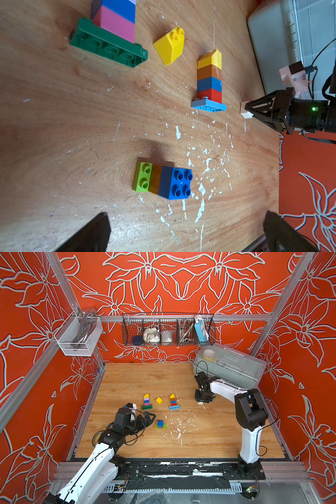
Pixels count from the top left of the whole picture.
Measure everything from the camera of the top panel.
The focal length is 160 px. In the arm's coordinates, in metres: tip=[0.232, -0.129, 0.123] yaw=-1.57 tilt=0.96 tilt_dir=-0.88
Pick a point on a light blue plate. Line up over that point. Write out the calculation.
Light blue plate: at (210, 105)
Going straight down, the gripper lands at: (110, 187)
Error right in the image ≈ 0.138 m
Error up in the image ≈ 0.100 m
Image right, in the arm's axes = (cos(yaw), sin(yaw)) = (cos(-1.57), sin(-1.57)) = (0.001, -1.000)
Image up, in the arm's axes = (-sin(yaw), cos(yaw)) = (1.000, 0.001)
Move = error right × image right + error up × image up = 0.138 × (0.001, -1.000) + 0.100 × (1.000, 0.001) = (0.100, -0.138) m
New position = tip + move = (0.232, -0.129) + (0.100, -0.138) = (0.332, -0.267) m
Distance to move = √(0.100² + (-0.138)²) = 0.170 m
Lined up before moving (within 0.02 m)? 0.170 ≥ 0.02, so no
